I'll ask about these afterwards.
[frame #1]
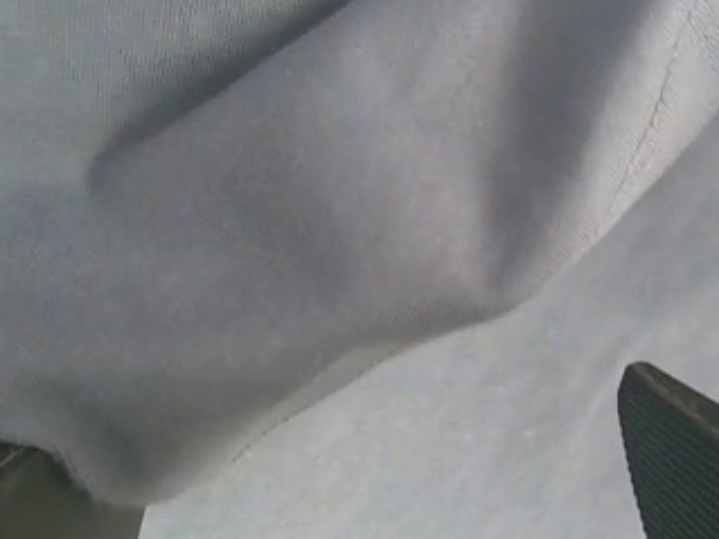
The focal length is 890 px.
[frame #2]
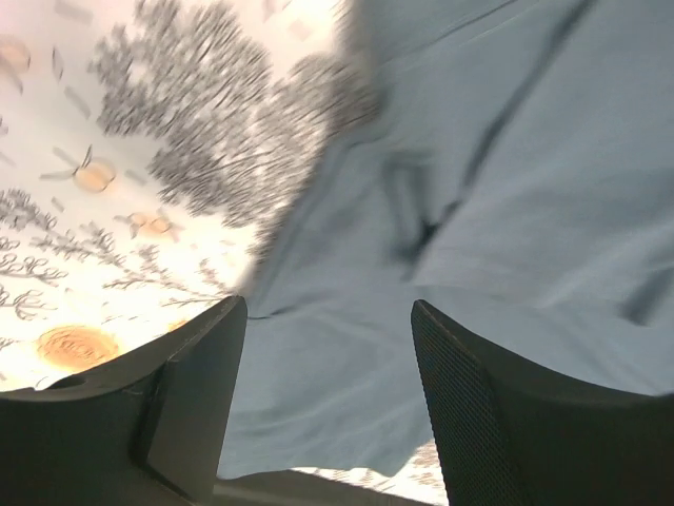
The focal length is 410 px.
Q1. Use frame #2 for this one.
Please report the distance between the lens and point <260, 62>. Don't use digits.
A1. Fourteen centimetres.

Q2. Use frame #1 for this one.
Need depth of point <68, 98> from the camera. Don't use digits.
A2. Fourteen centimetres.

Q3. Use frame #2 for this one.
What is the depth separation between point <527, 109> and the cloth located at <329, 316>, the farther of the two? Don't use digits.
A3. Seven centimetres.

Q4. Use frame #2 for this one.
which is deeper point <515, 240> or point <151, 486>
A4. Point <515, 240>.

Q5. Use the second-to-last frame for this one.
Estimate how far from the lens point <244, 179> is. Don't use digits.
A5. Thirteen centimetres.

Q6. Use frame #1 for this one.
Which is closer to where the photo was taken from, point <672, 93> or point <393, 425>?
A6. Point <672, 93>.

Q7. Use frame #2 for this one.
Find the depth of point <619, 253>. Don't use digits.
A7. Twenty-one centimetres.

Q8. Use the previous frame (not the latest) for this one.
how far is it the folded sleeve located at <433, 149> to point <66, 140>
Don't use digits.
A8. Six centimetres.

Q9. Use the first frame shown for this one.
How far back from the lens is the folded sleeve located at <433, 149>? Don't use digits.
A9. Thirteen centimetres.

